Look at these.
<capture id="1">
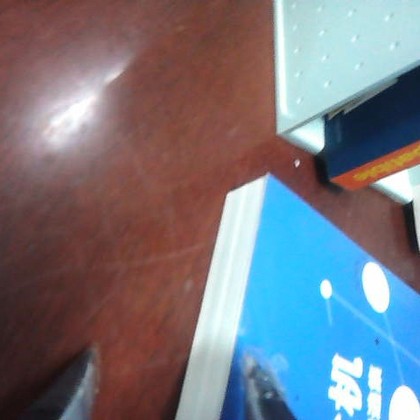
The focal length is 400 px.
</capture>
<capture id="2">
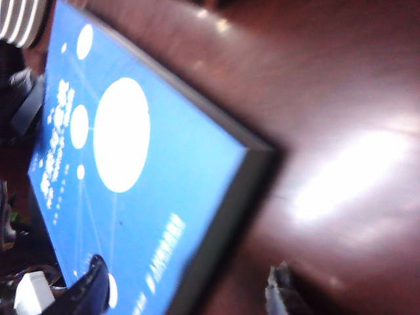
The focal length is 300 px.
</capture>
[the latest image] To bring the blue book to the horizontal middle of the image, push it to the right.
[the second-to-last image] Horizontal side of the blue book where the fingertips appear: left
